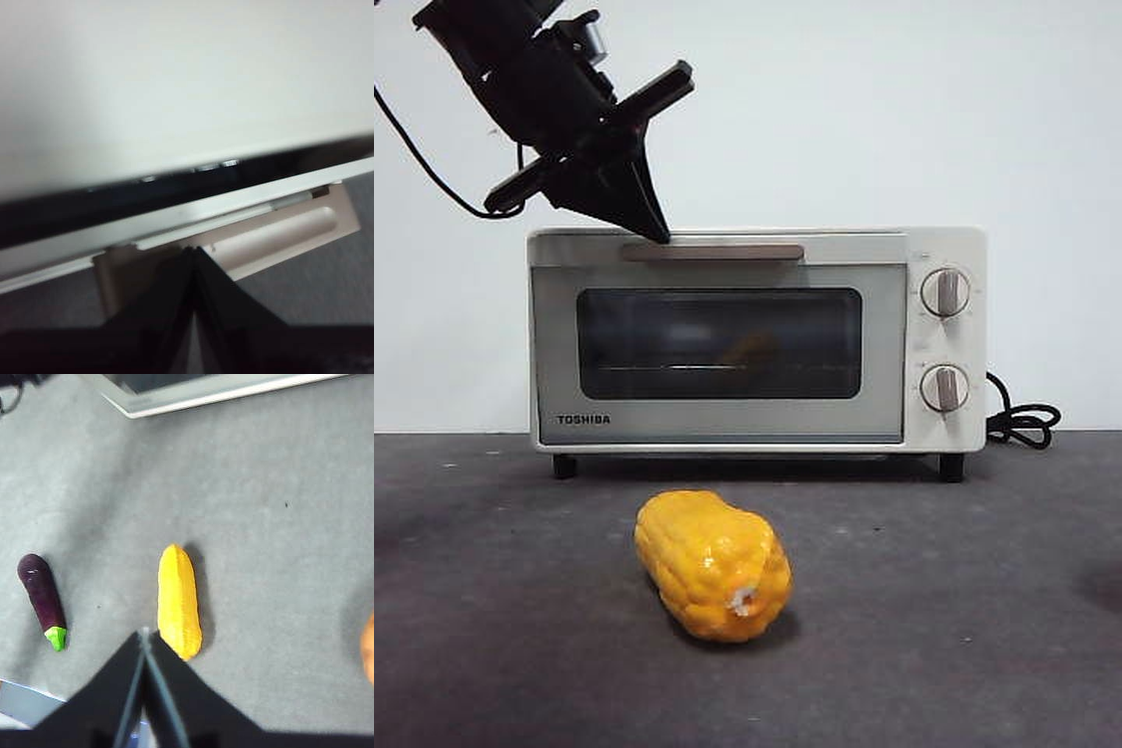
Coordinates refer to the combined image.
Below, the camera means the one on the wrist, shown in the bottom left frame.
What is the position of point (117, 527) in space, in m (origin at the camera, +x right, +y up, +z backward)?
(-0.100, 0.048, -0.631)

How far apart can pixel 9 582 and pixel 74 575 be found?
0.152 meters

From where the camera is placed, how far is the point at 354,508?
45.8cm

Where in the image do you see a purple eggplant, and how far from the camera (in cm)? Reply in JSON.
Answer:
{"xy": [43, 599], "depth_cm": 61.9}

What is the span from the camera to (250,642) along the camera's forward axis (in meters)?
0.469

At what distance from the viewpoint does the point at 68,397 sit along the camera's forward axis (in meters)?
0.814

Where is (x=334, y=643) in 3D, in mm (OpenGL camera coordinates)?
(134, -76, -425)

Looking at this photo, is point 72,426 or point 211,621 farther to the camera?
point 72,426

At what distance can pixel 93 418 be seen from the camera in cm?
74.7

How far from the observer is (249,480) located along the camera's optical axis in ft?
1.756

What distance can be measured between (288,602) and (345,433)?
189mm

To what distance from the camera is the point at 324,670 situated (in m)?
0.422

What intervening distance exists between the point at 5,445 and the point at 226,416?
20.33 inches

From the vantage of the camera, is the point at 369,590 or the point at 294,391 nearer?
the point at 369,590

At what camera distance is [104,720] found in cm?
8.0

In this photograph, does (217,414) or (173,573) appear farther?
(217,414)

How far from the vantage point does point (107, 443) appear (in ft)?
2.312

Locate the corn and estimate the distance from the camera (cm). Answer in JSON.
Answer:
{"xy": [180, 601], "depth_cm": 48.6}

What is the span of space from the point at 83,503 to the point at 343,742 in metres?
0.665
